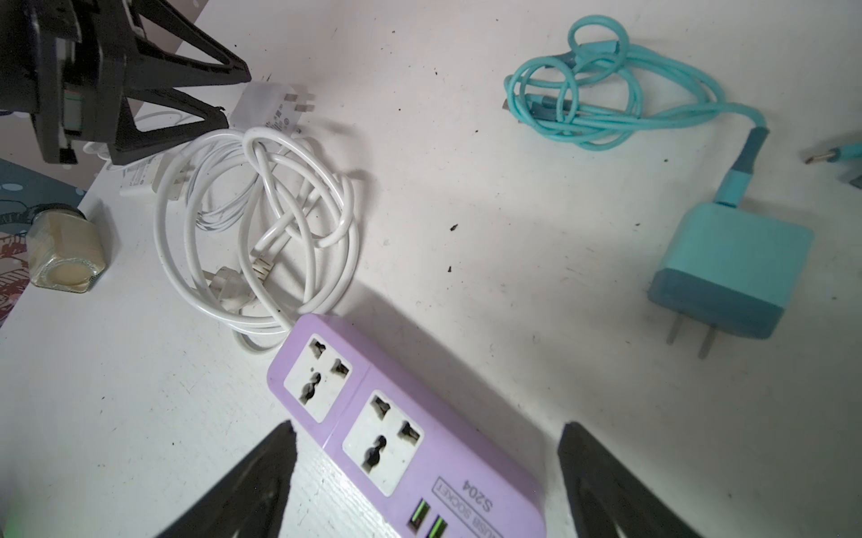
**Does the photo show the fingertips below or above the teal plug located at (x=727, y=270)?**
below

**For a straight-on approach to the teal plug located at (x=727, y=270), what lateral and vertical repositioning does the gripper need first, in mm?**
right by 125 mm, up by 29 mm

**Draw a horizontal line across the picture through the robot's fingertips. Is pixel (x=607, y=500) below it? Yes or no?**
yes

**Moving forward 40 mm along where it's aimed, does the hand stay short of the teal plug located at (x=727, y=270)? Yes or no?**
yes

